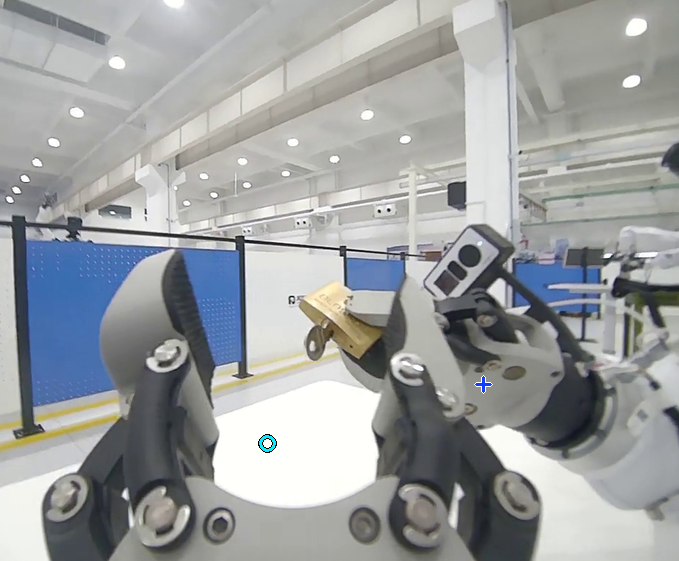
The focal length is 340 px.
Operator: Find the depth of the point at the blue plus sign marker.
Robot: 0.2 metres.
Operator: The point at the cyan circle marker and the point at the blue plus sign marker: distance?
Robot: 0.4 metres.
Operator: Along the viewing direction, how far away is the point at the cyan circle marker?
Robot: 0.5 metres.
